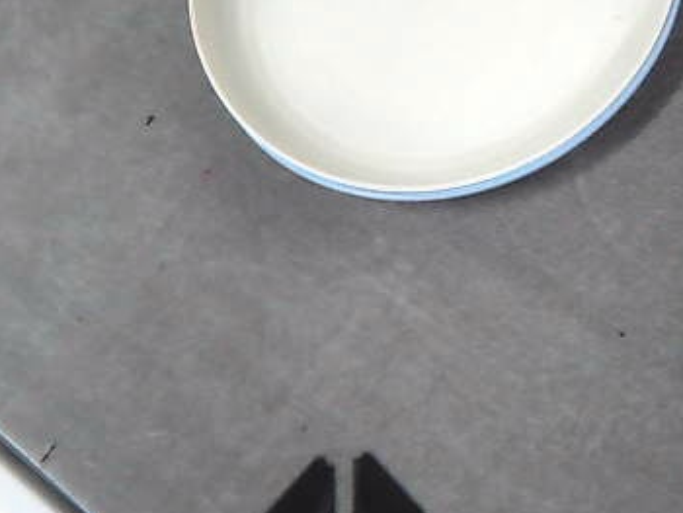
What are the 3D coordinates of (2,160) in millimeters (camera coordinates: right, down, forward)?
(-165, -47, 432)

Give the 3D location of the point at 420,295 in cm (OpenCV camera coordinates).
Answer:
(3.2, 1.6, 35.4)

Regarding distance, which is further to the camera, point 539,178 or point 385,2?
point 385,2

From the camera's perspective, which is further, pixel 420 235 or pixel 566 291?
pixel 420 235

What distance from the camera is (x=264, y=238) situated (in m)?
0.382

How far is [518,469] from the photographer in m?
0.321

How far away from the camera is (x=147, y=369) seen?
1.230 ft

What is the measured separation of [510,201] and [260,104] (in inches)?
4.54

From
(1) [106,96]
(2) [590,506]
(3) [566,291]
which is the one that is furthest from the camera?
(1) [106,96]

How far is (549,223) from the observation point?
349 mm

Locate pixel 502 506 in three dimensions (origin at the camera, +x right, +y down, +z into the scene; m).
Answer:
(0.059, 0.091, 0.319)

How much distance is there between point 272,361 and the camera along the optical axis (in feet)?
1.186

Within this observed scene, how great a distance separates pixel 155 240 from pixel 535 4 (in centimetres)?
19.4

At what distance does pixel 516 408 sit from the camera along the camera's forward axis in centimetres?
32.8

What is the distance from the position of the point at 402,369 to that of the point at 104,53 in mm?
222

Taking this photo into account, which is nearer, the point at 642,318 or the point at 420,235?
the point at 642,318

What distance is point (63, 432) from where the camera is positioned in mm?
376

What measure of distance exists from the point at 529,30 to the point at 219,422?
20.8 centimetres

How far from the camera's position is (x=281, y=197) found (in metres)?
0.386

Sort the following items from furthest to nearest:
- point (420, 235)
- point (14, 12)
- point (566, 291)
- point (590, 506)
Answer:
point (14, 12)
point (420, 235)
point (566, 291)
point (590, 506)

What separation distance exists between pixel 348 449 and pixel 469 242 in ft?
0.314

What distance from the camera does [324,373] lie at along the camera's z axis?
1.161 ft

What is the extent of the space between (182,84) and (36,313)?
126mm
